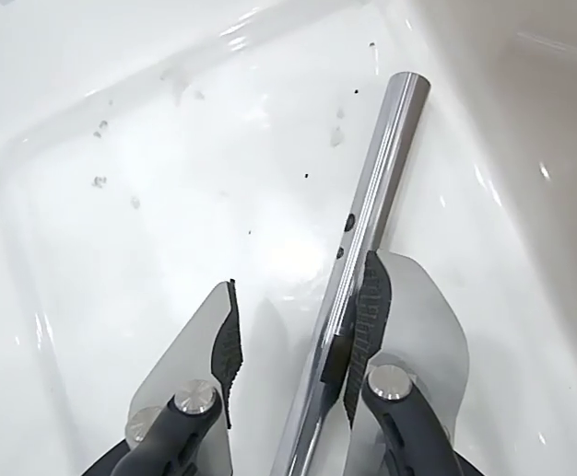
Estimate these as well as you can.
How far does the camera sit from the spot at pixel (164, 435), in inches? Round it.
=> 3 in
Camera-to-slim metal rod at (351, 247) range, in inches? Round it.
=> 6 in
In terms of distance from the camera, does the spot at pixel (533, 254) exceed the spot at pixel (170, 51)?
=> No
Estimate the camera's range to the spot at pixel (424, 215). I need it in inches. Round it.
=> 6 in
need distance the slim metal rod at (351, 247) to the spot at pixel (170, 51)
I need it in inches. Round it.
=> 4 in
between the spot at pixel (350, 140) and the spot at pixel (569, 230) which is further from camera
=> The spot at pixel (350, 140)
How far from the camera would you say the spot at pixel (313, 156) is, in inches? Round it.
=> 6 in
